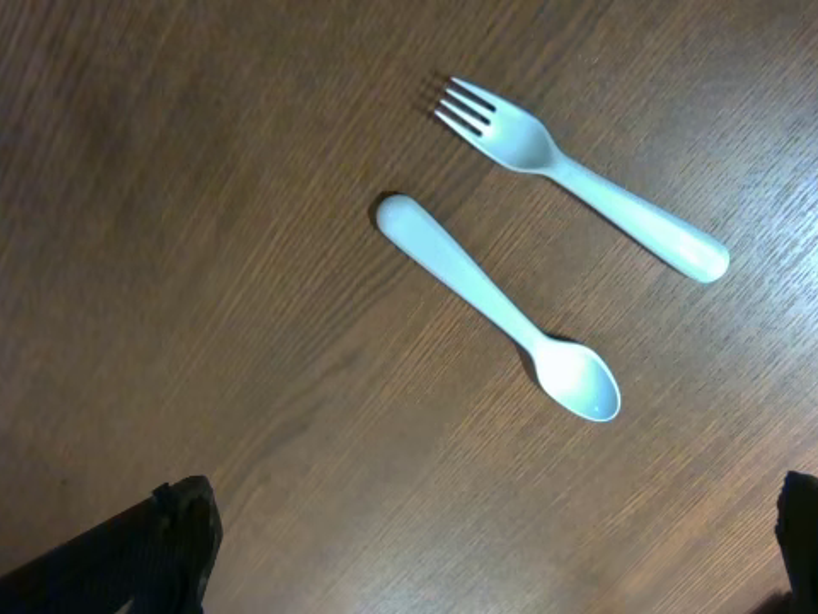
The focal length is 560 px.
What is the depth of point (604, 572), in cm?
34.9
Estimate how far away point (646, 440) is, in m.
0.315
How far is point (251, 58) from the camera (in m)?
0.243
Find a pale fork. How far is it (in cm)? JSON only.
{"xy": [498, 127], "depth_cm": 25.0}
